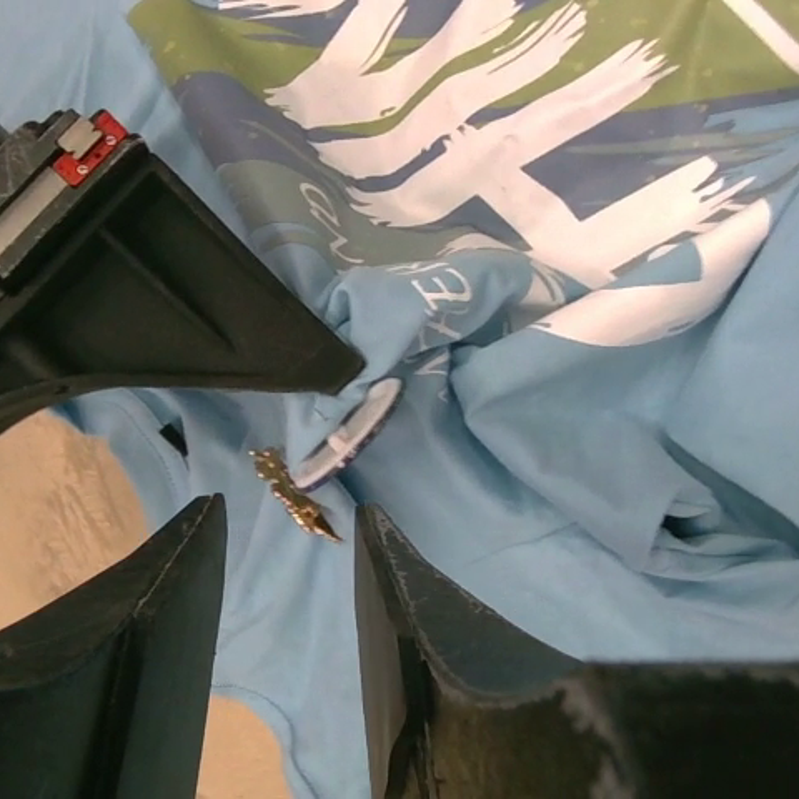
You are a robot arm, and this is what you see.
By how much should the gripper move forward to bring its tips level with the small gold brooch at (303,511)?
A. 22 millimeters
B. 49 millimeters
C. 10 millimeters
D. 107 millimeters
B.
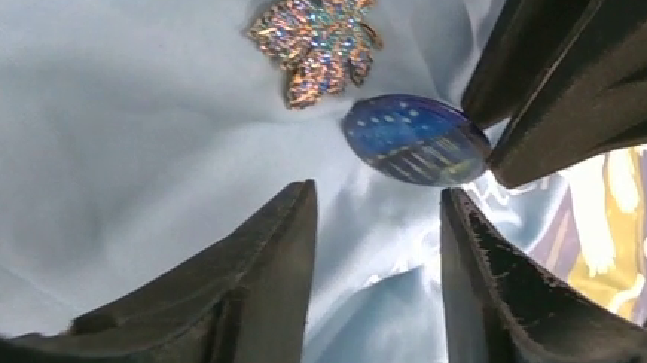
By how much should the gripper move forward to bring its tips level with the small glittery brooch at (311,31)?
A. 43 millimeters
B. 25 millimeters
A.
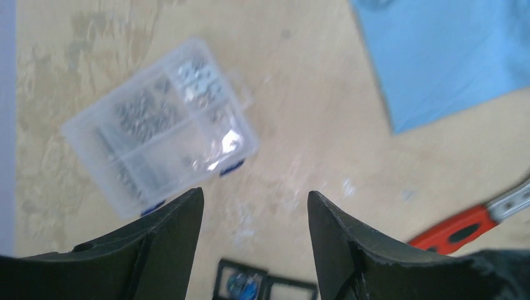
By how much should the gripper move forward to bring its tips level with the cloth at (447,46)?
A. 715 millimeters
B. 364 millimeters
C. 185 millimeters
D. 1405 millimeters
C.
